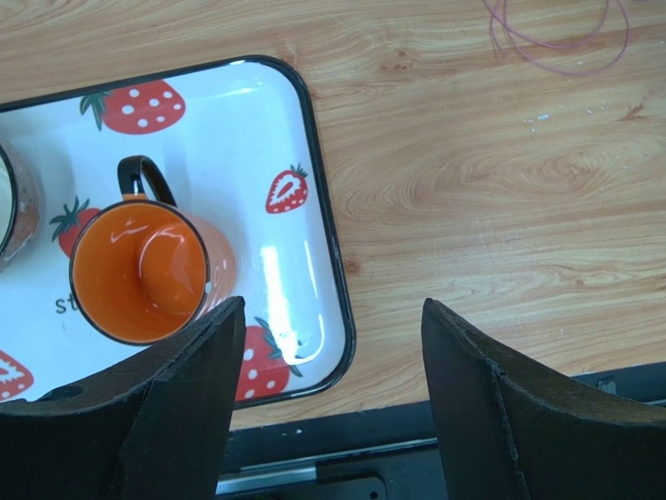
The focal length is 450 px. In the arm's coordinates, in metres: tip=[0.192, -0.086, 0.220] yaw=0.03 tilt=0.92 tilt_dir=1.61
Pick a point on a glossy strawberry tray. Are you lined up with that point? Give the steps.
Glossy strawberry tray: pixel (311, 261)
Spot straight below the gripper: (335, 289)
Offset right in the picture ≈ -0.020 m
Offset up in the picture ≈ 0.022 m
Picture right, in the arm's axes = (cos(yaw), sin(yaw)) = (cos(0.03), sin(0.03)) = (1.000, 0.030)
Picture up, in the arm's axes = (-sin(yaw), cos(yaw)) = (-0.030, 1.000)
Move = offset right × picture right + offset up × picture up = -0.020 × (1.000, 0.030) + 0.022 × (-0.030, 1.000) = (-0.021, 0.021) m
New position = tip + move = (0.192, -0.086) + (-0.021, 0.021) = (0.171, -0.065) m
Distance to move = √((-0.021)² + 0.021²) = 0.030 m
Lined up (within 0.02 m)? 0.030 ≥ 0.02, so no
